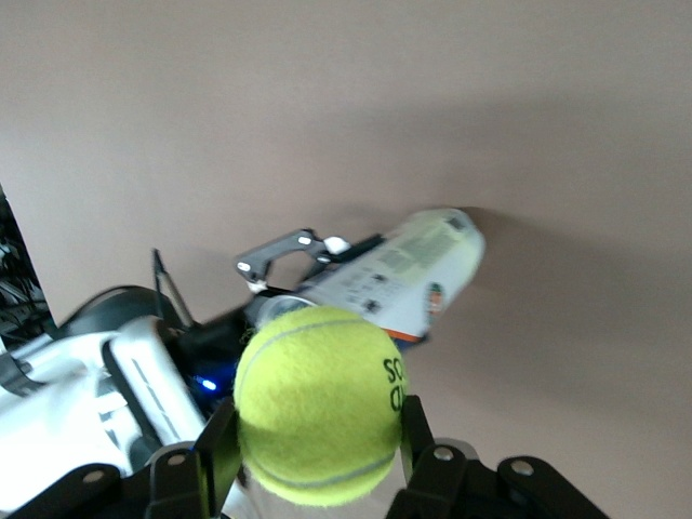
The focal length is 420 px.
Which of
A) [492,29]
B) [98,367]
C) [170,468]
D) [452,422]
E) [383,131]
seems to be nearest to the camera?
[170,468]

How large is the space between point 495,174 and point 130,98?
55.3 cm

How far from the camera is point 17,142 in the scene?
0.940 meters

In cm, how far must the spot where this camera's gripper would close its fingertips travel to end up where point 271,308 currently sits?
9.4

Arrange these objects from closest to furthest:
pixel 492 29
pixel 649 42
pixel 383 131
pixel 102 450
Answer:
pixel 649 42 → pixel 102 450 → pixel 492 29 → pixel 383 131

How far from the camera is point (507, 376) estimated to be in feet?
1.336

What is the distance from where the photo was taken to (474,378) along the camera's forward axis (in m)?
0.431

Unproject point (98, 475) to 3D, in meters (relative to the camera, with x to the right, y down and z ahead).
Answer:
(-0.063, 0.054, 0.104)

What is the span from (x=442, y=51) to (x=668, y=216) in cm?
21.0

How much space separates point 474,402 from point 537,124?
0.283 metres

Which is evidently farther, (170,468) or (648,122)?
(648,122)

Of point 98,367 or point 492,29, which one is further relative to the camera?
point 98,367

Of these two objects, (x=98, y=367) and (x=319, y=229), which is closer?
(x=98, y=367)

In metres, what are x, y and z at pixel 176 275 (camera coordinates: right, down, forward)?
(-0.295, 0.024, 0.715)

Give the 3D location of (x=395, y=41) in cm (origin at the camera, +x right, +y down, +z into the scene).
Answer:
(4.0, -19.0, 36.0)

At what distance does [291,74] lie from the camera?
0.434 m

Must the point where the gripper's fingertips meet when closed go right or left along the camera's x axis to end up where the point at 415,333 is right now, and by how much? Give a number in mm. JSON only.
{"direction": "right", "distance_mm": 52}

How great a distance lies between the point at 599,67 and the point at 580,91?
18 mm

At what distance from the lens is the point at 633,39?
0.272 m

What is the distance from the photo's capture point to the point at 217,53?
48.5 centimetres

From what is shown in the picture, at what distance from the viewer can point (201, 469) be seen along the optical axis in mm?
110

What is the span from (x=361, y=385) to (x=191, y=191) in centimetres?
55.1

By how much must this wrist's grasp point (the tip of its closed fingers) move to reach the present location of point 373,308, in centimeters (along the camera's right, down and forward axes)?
(2.5, -3.3, 6.9)

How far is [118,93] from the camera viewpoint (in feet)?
2.088

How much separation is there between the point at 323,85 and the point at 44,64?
0.640 meters

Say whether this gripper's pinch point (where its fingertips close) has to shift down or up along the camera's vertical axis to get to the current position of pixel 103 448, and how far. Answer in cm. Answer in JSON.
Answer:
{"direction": "down", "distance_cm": 7.4}

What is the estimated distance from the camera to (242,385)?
0.133m
